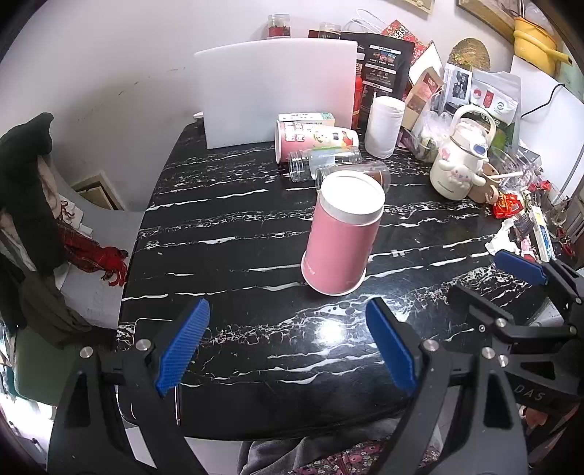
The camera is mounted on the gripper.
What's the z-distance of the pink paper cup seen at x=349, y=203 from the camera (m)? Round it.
0.19 m
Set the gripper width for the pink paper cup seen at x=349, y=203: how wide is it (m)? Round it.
0.06 m
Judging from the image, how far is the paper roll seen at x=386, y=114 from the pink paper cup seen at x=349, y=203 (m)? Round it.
0.33 m
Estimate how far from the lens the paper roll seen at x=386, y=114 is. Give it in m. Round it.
0.38 m
